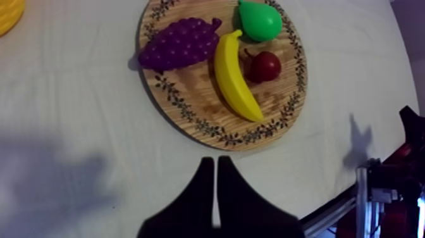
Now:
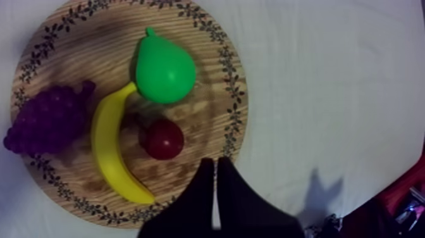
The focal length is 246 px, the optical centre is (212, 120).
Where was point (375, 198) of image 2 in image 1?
[396, 153]
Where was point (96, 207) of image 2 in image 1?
[215, 128]
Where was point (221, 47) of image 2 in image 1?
[282, 17]
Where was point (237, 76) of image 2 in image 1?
[295, 35]
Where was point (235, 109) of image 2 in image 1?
[298, 57]
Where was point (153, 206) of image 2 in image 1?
[260, 128]
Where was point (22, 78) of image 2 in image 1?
[152, 16]
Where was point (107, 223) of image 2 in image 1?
[225, 145]
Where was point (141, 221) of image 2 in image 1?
[252, 142]
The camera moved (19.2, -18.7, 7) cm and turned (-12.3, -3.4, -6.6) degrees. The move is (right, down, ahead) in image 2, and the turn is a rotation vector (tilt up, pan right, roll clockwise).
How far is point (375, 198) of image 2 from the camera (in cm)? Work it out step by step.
Same point in image 1: (396, 153)
Lens distortion: too large to triangulate
Depth by eye ≈ 59.6 cm
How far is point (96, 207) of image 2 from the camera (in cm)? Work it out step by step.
Same point in image 1: (215, 128)
Lens distortion: too large to triangulate
Depth by eye ≈ 30.0 cm
